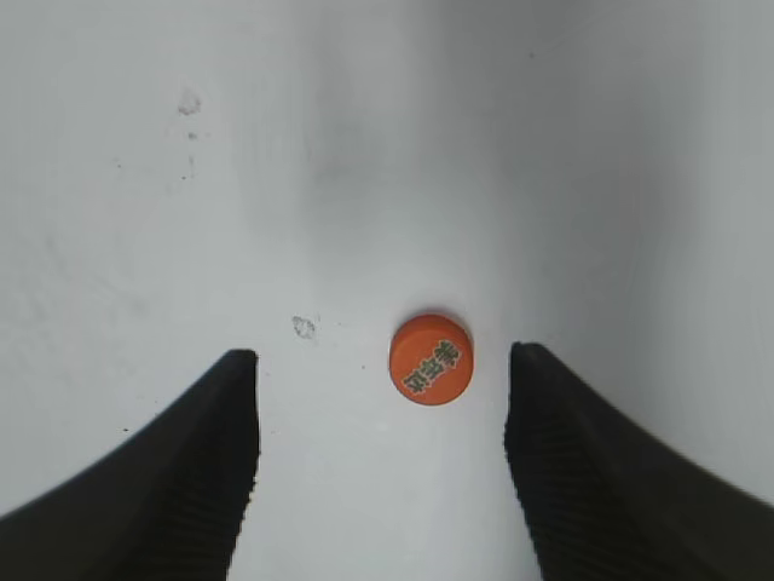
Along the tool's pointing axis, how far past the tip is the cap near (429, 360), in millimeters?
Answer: 68 millimeters
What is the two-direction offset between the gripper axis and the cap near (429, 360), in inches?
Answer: Right: 0.6 inches and down: 1.4 inches
